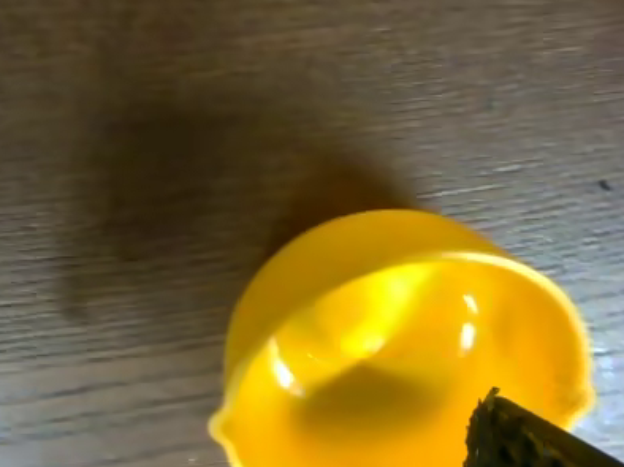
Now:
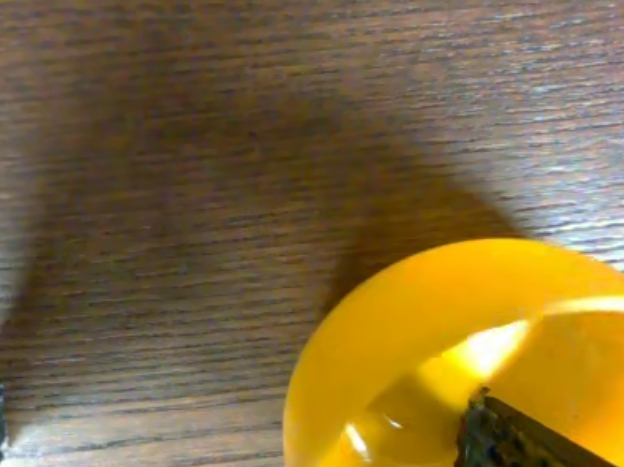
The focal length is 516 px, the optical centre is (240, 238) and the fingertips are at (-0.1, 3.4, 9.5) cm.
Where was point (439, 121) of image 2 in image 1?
[333, 111]
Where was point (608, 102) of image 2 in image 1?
[460, 94]
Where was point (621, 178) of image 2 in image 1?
[477, 153]
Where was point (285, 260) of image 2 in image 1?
[220, 226]
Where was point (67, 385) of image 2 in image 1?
[43, 338]
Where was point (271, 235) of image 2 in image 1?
[208, 205]
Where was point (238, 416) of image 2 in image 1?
[186, 361]
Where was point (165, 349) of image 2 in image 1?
[124, 303]
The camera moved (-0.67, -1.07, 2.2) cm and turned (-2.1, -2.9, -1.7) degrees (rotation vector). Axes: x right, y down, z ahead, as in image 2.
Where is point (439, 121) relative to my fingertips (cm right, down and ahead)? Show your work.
Same point in image 1: (333, 111)
Lens distortion: small
With the camera's turn undone = (333, 111) rotated by (2.1, 2.9, 1.7) degrees = (365, 93)
Shift in x = 365 − 439 = -74 px
Pixels from centre = 365 − 240 = 125 px
Depth = (focal length × move right − pixels from centre × move ahead) ÷ shift = (516 × (-0.67) − 125 × 2.2) ÷ (-74) = (-345.72 − 275) ÷ (-74) = -620.72 ÷ (-74) = 8.4 cm
Right of the camera = (x − centre x) × depth ÷ focal length = (439 − 240) × 8.4 ÷ 516 = 3.2 cm
Down from the camera = (y − centre y) × depth ÷ focal length = (121 − 238) × 8.4 ÷ 516 = -1.9 cm
Offset = (right, down, depth) − fingertips = (3.2, -1.9, 8.4) − (-0.1, 3.4, 9.5) = (3.3, -5.3, -1.1) cm
If I closed now, would that point be between the fingertips? no
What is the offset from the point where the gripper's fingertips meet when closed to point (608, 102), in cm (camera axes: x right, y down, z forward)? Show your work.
Same point in image 1: (460, 94)
Lens distortion: small
With the camera's turn undone = (460, 94) rotated by (2.1, 2.9, 1.7) degrees = (499, 77)
Shift in x = 499 − 608 = -109 px
Pixels from centre = 499 − 240 = 259 px
Depth = (focal length × move right − pixels from centre × move ahead) ÷ shift = (516 × (-0.67) − 259 × 2.2) ÷ (-109) = (-345.72 − 569.8) ÷ (-109) = -915.52 ÷ (-109) = 8.4 cm
Right of the camera = (x − centre x) × depth ÷ focal length = (608 − 240) × 8.4 ÷ 516 = 6.0 cm
Down from the camera = (y − centre y) × depth ÷ focal length = (102 − 238) × 8.4 ÷ 516 = -2.2 cm
Offset = (right, down, depth) − fingertips = (6.0, -2.2, 8.4) − (-0.1, 3.4, 9.5) = (6.1, -5.6, -1.1) cm
If I closed now, would that point be between the fingertips? no
